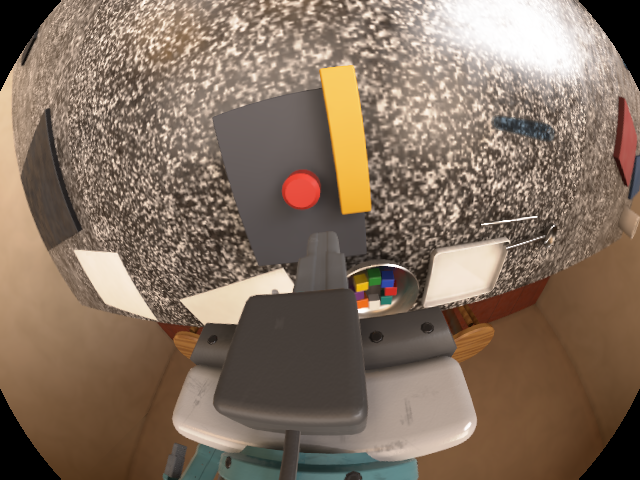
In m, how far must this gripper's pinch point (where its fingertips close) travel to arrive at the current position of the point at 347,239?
0.090

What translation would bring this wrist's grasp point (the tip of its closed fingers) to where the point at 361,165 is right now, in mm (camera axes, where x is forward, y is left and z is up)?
(23, -33, 73)

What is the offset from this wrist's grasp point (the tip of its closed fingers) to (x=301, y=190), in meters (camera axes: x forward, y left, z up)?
(0.032, 0.021, 0.051)

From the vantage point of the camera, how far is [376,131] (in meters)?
0.206

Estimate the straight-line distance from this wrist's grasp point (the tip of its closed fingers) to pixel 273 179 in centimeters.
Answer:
10.0

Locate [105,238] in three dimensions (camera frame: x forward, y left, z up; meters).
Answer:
(0.295, 0.469, 0.003)

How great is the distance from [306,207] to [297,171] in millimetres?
36

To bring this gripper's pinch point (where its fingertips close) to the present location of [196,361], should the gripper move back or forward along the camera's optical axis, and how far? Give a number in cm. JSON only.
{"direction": "back", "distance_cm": 9.7}

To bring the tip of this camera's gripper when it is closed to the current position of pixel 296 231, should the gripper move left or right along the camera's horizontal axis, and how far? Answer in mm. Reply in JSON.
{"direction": "left", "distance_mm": 31}

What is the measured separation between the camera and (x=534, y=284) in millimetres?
1589

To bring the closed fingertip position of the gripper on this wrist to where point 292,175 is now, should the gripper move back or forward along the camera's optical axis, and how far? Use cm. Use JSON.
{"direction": "forward", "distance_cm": 2.9}

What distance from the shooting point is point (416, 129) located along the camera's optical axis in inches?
7.90

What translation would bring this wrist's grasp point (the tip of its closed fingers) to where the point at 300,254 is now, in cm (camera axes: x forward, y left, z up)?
(9.8, 2.8, -1.1)

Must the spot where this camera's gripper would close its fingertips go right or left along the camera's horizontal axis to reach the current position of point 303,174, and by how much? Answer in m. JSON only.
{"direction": "left", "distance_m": 0.019}

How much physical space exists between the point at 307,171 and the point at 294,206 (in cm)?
3.6

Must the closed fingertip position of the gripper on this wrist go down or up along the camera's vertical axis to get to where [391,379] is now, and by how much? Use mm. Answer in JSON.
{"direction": "down", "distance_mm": 33}

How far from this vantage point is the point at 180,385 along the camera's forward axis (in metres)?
1.794

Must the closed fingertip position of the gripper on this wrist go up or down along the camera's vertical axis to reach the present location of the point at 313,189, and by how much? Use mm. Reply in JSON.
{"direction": "up", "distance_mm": 52}

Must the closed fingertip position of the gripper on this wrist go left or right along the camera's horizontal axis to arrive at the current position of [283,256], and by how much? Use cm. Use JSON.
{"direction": "left", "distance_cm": 4.9}

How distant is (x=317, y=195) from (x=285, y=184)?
0.103ft
